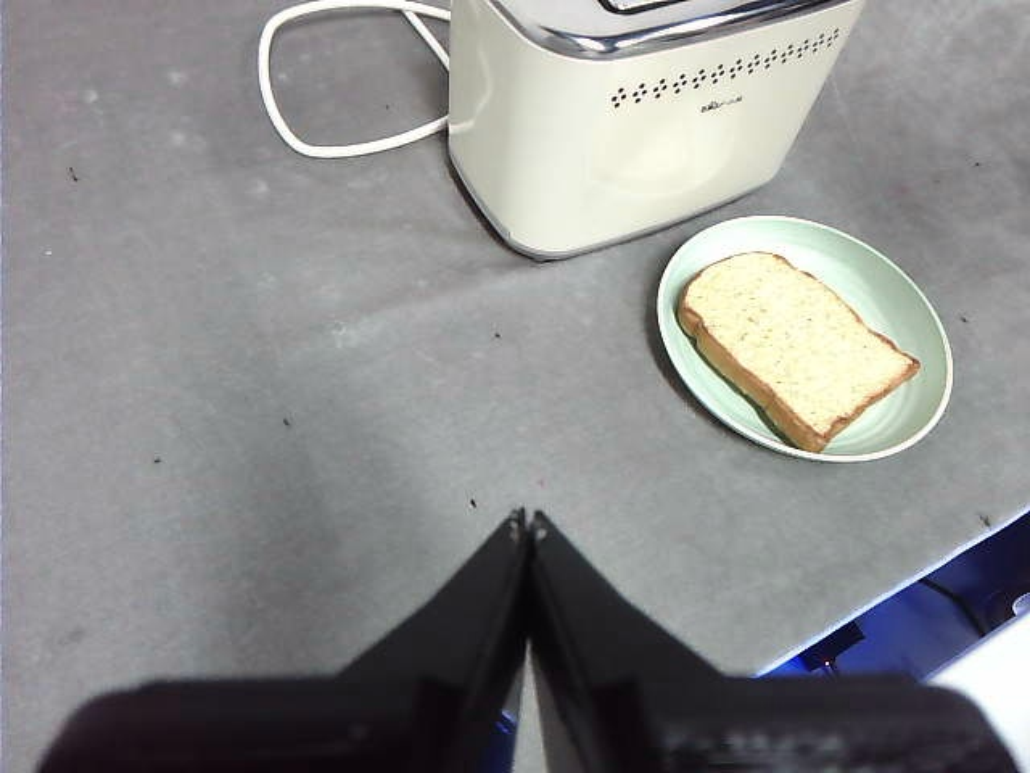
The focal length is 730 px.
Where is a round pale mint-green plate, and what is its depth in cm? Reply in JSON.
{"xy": [863, 277], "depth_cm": 54.6}
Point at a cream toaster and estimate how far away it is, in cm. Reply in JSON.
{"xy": [613, 119], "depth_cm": 41.5}
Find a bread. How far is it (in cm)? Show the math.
Position in the image: (766, 322)
Edge pixels: (714, 264), (862, 409)
Apparent span = sqrt((862 - 714)^2 + (409 - 264)^2) = 207 px
Actual span: about 13.8 cm
Distance from the camera = focal length * actual span / apparent span = 730 * 13.8 / 207 = 48.7 cm
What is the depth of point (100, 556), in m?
0.39
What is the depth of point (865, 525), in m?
0.45
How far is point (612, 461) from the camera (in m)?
0.45
